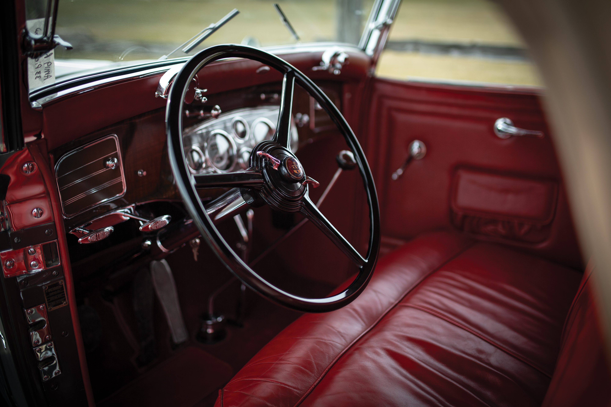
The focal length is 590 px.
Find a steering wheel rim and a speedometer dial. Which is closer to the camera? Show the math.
Steering wheel rim: at (264, 174), depth ≈ 88.6 cm
Speedometer dial: at (220, 150), depth ≈ 115.3 cm
Depths: 88.6 < 115.3
Closer: steering wheel rim
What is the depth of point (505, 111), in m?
1.423
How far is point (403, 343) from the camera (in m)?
0.951
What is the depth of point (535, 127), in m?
1.401
